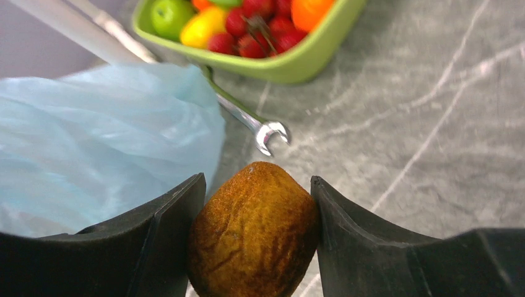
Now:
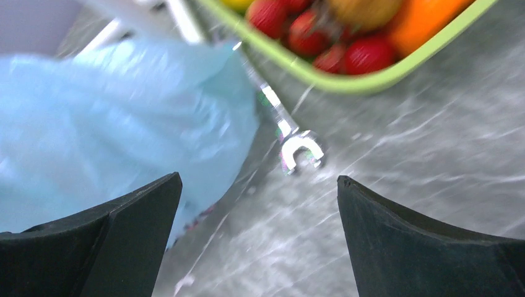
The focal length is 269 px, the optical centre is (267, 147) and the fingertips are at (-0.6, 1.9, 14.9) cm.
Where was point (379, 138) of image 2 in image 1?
[325, 107]
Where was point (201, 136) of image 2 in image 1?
[177, 129]
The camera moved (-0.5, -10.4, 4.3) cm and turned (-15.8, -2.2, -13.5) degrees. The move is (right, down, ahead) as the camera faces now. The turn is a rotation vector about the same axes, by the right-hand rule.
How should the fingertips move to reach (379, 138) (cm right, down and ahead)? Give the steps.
Same point in image 1: (325, 107)
Lens distortion: small
Without the rotation = (325, 107) rotated by (15.8, 2.2, 13.5) degrees = (358, 44)
Disparity in y = 44 - 138 = -94 px
Pixels from centre = 44 - 147 = -103 px
Depth = (focal length * move down - pixels from centre * move ahead) / disparity = (269 * (-10.4) - (-103) * 4.3) / (-94) = (-2797.6 - (-442.9)) / (-94) = -2354.7 / (-94) = 25.0 cm
Right of the camera = (x - centre x) * depth / focal length = (379 - 267) * 25.0 / 269 = 10.4 cm
Down from the camera = (y - centre y) * depth / focal length = (138 - 147) * 25.0 / 269 = -0.8 cm
Offset = (right, down, depth) - fingertips = (10.4, -0.8, 25.0) - (-0.6, 1.9, 14.9) = (11.0, -2.7, 10.1) cm
If I closed now, would that point be between the fingertips? no
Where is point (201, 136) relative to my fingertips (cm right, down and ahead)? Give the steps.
Same point in image 1: (177, 129)
Lens distortion: small
Without the rotation = (177, 129) rotated by (15.8, 2.2, 13.5) degrees = (199, 31)
Disparity in y = 31 - 136 = -105 px
Pixels from centre = 31 - 147 = -116 px
Depth = (focal length * move down - pixels from centre * move ahead) / disparity = (269 * (-10.4) - (-116) * 4.3) / (-105) = (-2797.6 - (-498.8)) / (-105) = -2298.8 / (-105) = 21.9 cm
Right of the camera = (x - centre x) * depth / focal length = (201 - 267) * 21.9 / 269 = -5.4 cm
Down from the camera = (y - centre y) * depth / focal length = (136 - 147) * 21.9 / 269 = -0.9 cm
Offset = (right, down, depth) - fingertips = (-5.4, -0.9, 21.9) - (-0.6, 1.9, 14.9) = (-4.8, -2.8, 7.0) cm
If I closed now, would that point be between the fingertips? no
